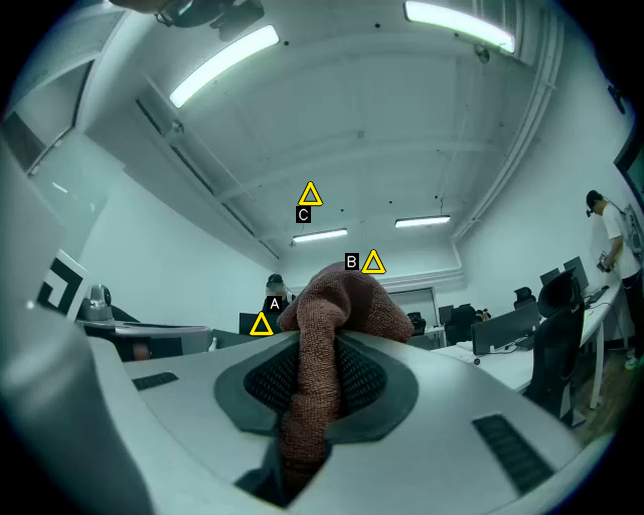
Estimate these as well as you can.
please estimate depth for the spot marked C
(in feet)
9.6 ft
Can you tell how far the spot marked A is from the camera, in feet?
4.6 ft
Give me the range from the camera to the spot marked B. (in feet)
12.9 ft
